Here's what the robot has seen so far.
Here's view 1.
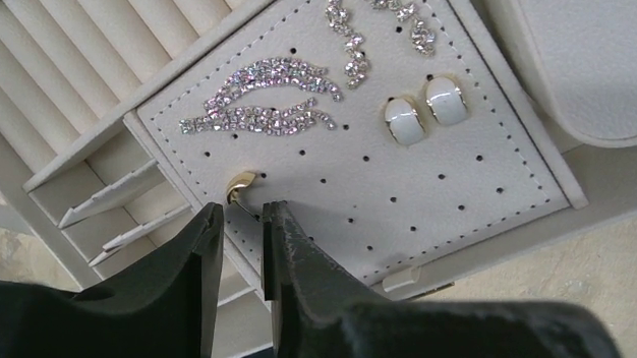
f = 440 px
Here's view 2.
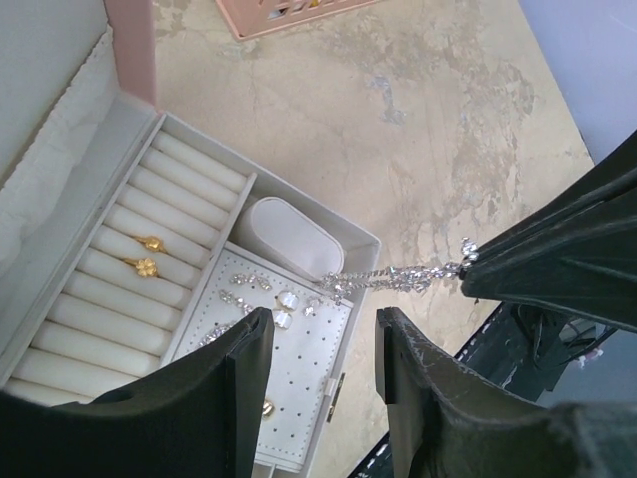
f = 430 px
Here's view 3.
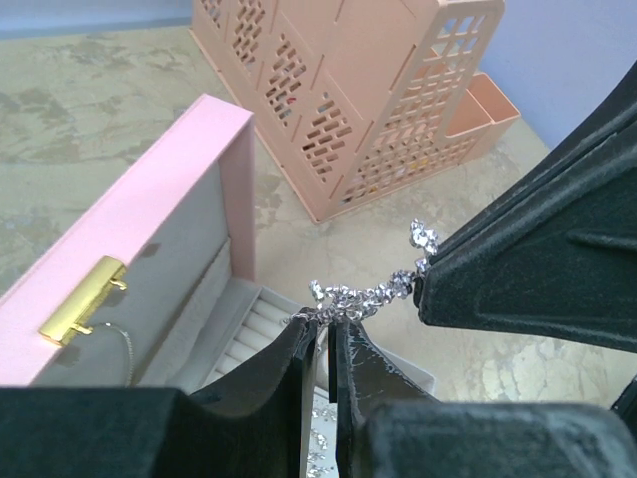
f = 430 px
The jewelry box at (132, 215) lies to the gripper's left.
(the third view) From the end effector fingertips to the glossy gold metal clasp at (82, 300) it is 8.0cm.
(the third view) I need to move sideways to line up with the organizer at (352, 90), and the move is 0.8cm right.
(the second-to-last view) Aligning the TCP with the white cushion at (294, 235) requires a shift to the left.
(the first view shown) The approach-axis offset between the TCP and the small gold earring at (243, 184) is 0.6cm.
